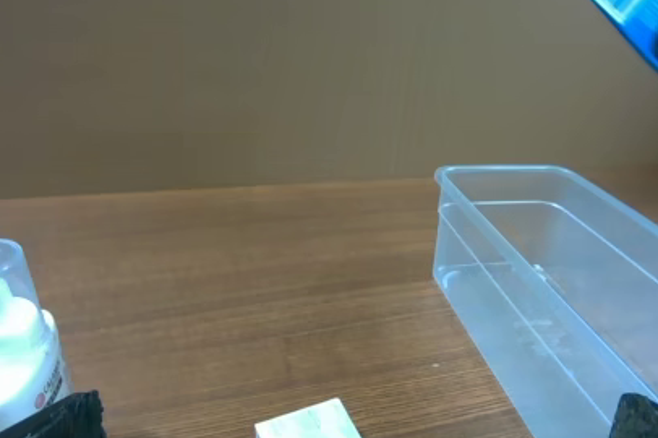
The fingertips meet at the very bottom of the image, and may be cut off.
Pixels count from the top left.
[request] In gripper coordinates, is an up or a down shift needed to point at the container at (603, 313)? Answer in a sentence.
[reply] In the gripper's own frame, the vertical direction toward the container at (603, 313) is down.
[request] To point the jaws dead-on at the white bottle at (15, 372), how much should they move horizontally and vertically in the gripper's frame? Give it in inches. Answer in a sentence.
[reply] The alignment correction needed for the white bottle at (15, 372) in the gripper frame is 5.4 inches left and 2.7 inches down.
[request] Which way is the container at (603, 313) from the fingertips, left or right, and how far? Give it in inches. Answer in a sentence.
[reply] Seen from the wrist camera, the container at (603, 313) is offset from the fingertips by 7.8 inches right.
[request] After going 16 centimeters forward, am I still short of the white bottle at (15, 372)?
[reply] no
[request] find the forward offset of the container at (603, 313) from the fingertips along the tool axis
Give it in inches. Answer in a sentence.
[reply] Projected onto the approach axis, the distance from the fingertips to the container at (603, 313) comes to 11.3 inches.
